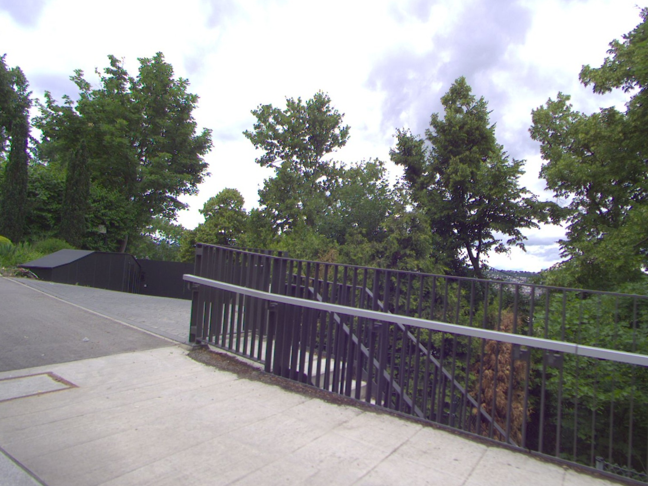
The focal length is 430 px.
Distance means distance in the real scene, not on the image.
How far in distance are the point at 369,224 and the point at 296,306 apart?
14.9m

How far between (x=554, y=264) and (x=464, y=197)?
613cm

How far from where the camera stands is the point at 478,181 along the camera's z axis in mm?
19877

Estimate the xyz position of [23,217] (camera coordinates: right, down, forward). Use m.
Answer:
(-9.42, -0.75, 14.47)

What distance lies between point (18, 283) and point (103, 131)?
29.0 feet

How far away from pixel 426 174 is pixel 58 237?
1651 cm

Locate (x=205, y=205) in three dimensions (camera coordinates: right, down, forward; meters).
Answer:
(-10.76, -3.29, 40.78)

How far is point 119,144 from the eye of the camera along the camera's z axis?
1695cm

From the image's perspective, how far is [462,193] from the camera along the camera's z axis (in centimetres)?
2172

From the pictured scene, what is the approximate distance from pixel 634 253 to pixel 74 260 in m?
15.7

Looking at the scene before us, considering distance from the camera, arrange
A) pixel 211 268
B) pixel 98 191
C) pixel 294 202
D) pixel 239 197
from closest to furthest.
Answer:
pixel 211 268
pixel 98 191
pixel 294 202
pixel 239 197

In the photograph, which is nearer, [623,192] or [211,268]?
[211,268]

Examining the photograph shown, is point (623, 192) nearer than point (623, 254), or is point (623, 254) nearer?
point (623, 254)

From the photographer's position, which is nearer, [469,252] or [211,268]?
[211,268]

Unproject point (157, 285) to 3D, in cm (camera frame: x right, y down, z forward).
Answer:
(-701, 178, 1886)

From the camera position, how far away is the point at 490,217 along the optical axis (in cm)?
1959

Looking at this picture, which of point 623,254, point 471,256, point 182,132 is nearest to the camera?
point 623,254

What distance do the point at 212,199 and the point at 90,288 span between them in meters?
31.0

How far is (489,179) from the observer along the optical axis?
17701 millimetres

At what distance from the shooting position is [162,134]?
20.2 metres

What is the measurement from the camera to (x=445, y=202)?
19.7 meters

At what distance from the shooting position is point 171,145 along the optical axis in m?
19.0

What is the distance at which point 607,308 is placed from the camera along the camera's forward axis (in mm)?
7450
